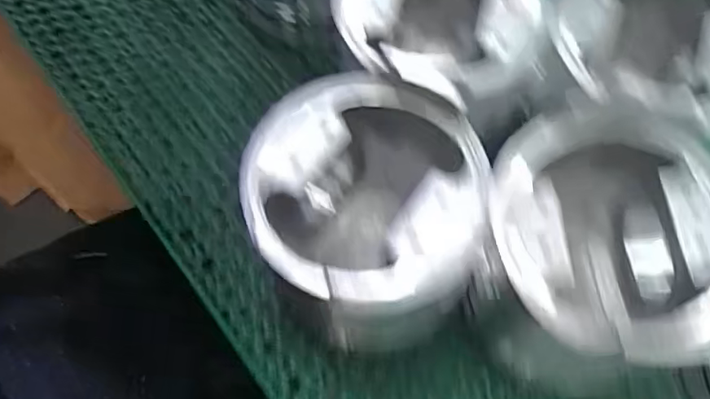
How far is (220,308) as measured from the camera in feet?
1.02

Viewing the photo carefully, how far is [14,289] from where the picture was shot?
1.314 ft

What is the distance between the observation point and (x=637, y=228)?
0.819 ft

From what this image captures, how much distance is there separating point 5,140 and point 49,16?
72.7 centimetres

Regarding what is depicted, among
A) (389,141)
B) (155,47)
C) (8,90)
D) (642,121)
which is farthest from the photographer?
(8,90)

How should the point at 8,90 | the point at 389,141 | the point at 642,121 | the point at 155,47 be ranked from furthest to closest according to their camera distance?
the point at 8,90 > the point at 155,47 > the point at 389,141 > the point at 642,121

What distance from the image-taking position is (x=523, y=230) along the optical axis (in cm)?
21.8

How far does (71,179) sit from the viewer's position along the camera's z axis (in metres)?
1.05

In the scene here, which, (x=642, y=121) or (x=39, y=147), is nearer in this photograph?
(x=642, y=121)

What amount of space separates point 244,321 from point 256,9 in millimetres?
200

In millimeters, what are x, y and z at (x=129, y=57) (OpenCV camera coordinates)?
(-150, -95, 385)

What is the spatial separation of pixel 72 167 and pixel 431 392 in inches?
37.26

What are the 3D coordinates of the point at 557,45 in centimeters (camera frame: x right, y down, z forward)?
(9.0, -6.9, 25.1)

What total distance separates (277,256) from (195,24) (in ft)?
0.83

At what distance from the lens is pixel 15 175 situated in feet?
3.39

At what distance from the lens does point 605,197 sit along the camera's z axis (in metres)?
0.27

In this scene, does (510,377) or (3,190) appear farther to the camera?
(3,190)

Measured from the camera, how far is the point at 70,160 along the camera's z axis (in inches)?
40.78

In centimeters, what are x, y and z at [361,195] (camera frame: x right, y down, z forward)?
(0.4, -0.2, 28.7)

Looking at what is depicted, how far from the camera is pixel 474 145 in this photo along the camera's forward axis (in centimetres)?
22.7

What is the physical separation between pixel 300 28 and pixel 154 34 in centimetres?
10.6

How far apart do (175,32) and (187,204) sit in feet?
0.43

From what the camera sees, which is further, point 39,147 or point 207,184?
point 39,147
